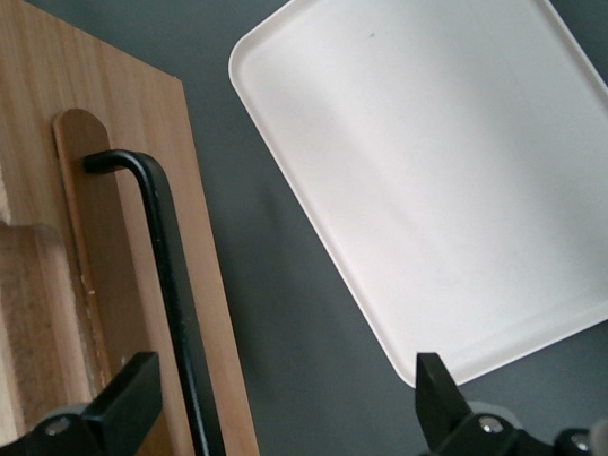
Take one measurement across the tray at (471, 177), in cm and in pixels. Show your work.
Physical span ≈ 27.7 cm
Edges: (317, 230), (595, 72)
Span in the image = √((595 - 317)² + (230 - 72)²) = 320 px
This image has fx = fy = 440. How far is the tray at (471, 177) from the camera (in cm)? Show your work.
Depth = focal length · physical span / span in the image = 440 · 27.7 / 320 = 38.1 cm
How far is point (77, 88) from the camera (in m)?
0.188
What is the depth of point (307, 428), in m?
0.442
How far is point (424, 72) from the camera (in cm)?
39.7
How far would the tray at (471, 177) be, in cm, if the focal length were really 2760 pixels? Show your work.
Depth = focal length · physical span / span in the image = 2760 · 27.7 / 320 = 238.9 cm
